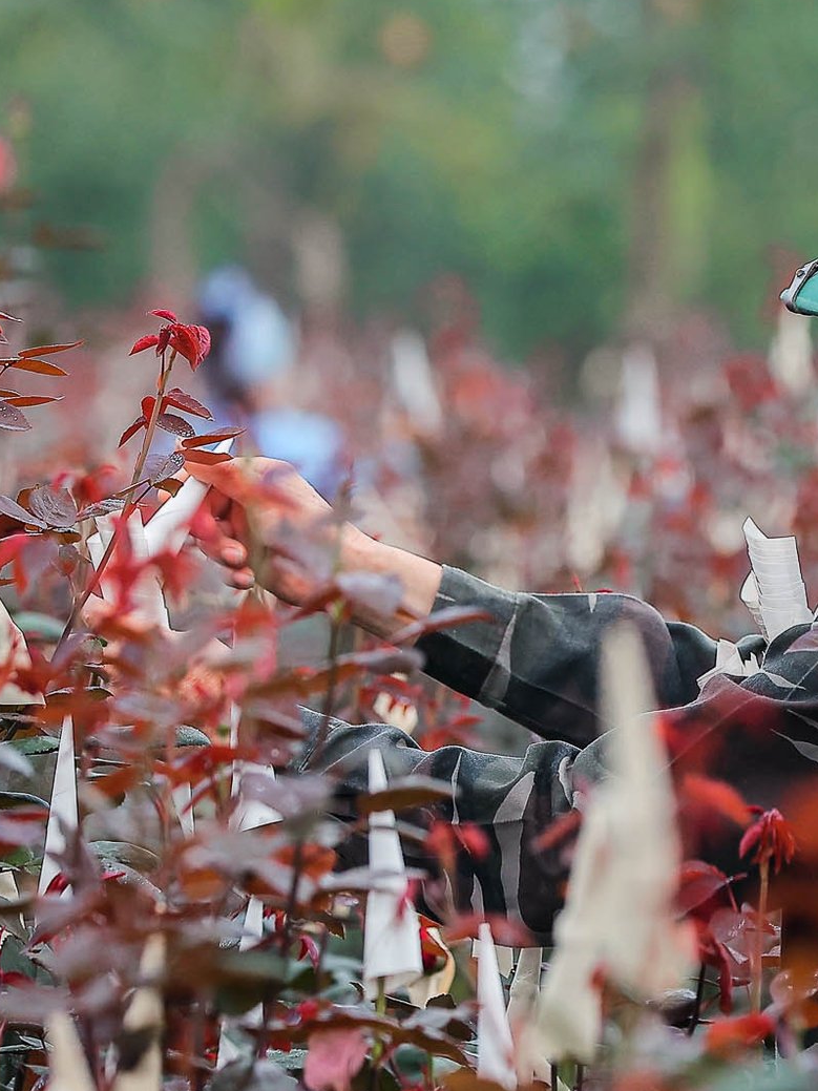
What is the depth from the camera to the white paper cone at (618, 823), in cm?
272.5
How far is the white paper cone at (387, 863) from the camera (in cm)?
302.1
